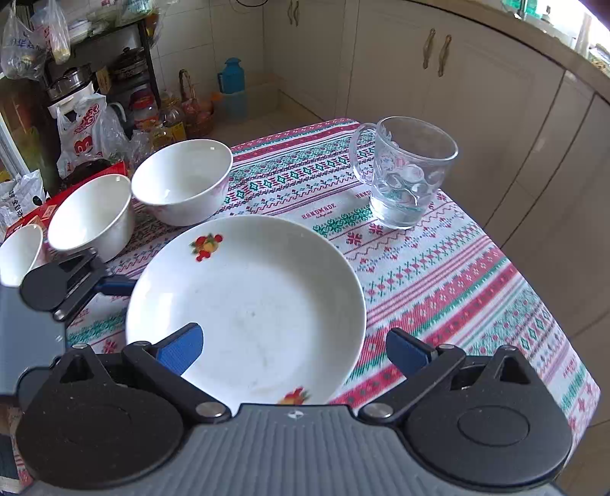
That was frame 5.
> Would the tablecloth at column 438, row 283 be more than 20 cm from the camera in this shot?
Yes
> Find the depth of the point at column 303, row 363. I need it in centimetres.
20.7 cm
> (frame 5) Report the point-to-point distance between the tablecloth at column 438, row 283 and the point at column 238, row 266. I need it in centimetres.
19.0 cm
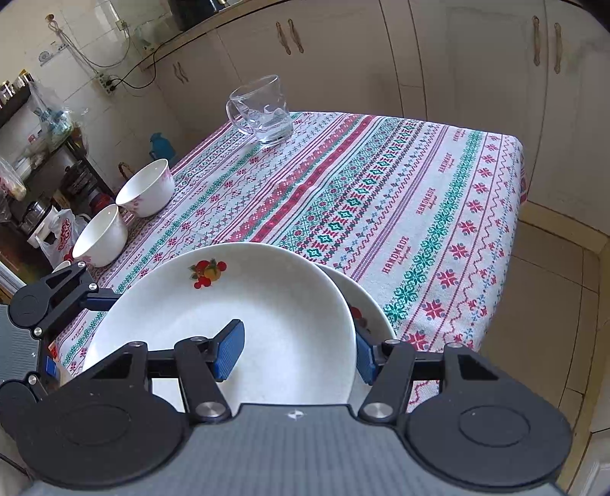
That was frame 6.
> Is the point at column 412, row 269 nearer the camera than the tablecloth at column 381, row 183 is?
Yes
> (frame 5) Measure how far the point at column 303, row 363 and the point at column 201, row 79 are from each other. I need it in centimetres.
173.0 cm
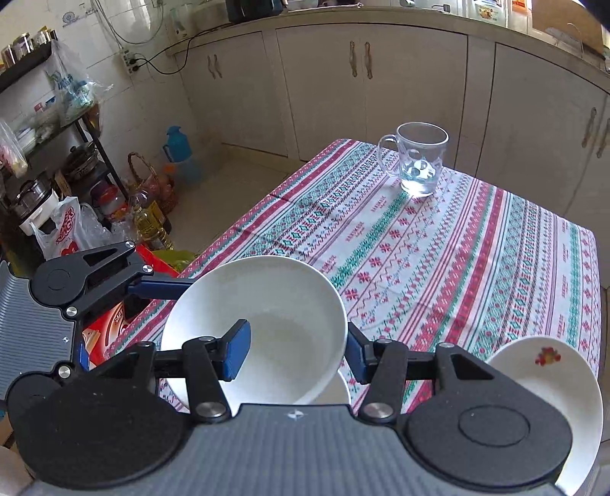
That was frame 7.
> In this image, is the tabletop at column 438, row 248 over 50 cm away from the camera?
No
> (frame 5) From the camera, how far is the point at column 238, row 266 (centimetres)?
25.4 cm
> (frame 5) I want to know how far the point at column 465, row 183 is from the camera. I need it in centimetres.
74.5 cm
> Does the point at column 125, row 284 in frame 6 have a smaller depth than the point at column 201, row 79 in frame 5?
Yes
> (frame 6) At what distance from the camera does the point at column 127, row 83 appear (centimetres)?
130.7 cm
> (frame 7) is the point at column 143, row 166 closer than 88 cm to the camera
No
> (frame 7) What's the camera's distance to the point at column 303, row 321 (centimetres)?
16.4 cm
